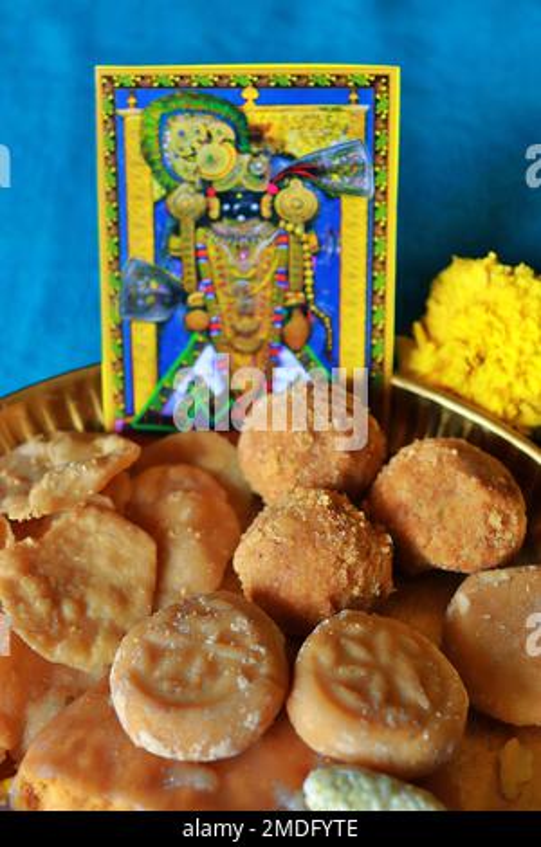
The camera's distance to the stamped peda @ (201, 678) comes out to 0.364 m.
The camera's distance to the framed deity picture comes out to 0.454 m.
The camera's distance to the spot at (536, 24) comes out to 0.545 m.
